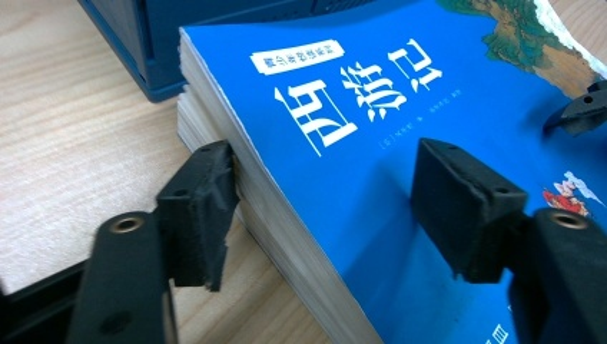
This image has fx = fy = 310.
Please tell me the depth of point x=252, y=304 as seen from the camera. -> 0.110 m
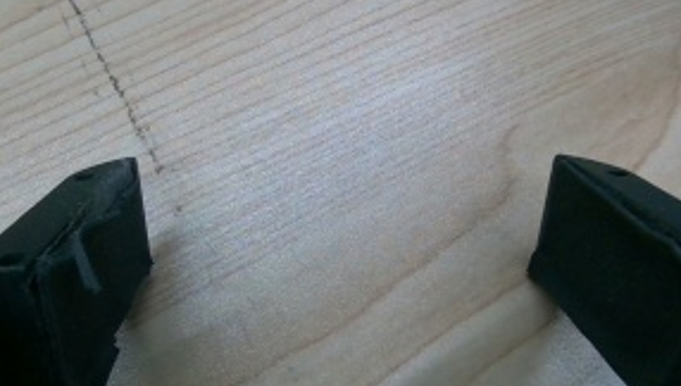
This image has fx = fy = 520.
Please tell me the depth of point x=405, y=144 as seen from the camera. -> 0.119 m
